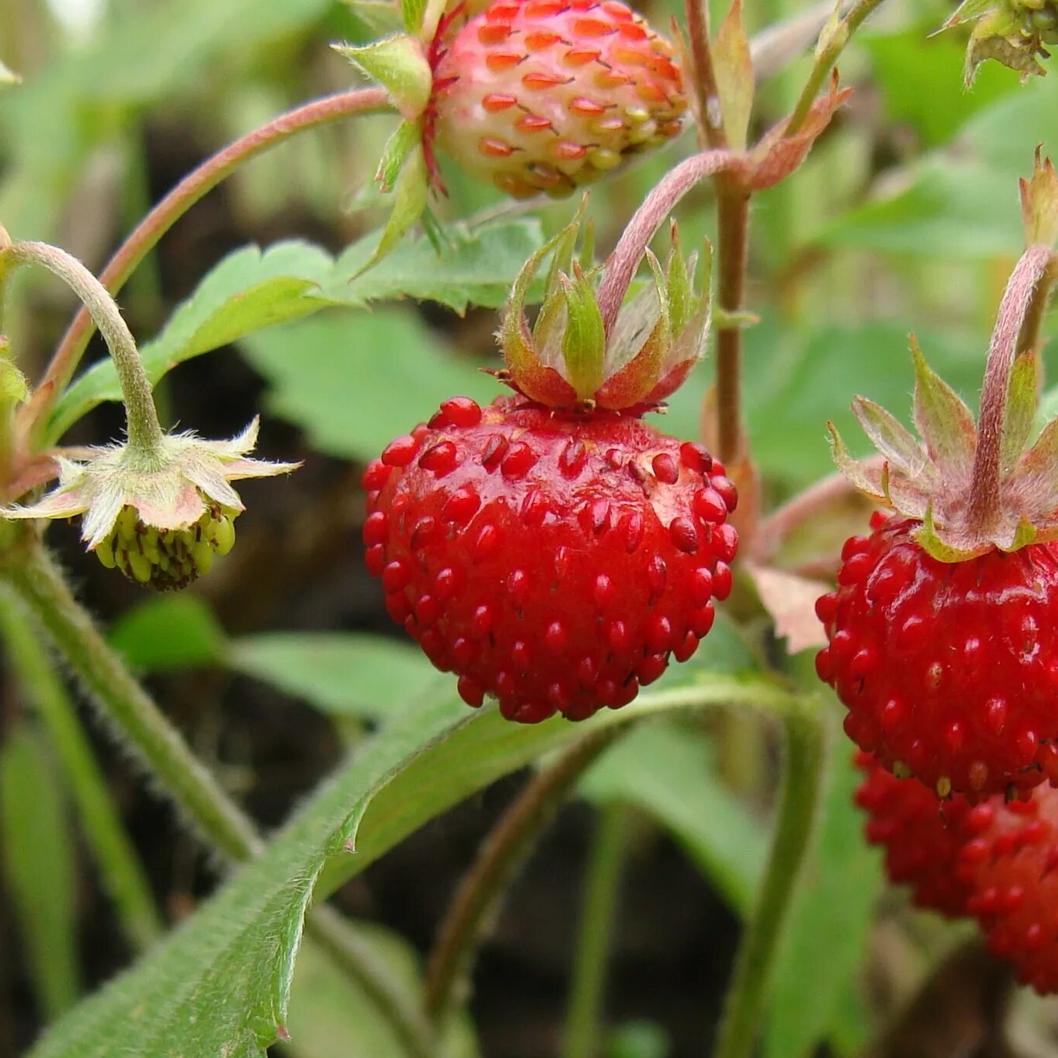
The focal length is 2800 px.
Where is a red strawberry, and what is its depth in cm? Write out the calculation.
Position in the image: (562, 504)
Endpoints: (502, 707), (655, 268)
Apparent span = √((655 - 502)² + (707 - 268)²) = 465 px
Physical span ≈ 1.6 cm
Distance from the camera = focal length × physical span / apparent span = 2800 × 1.6 / 465 = 9.6 cm
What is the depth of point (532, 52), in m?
0.102
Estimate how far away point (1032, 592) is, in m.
0.097
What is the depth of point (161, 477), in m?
0.100
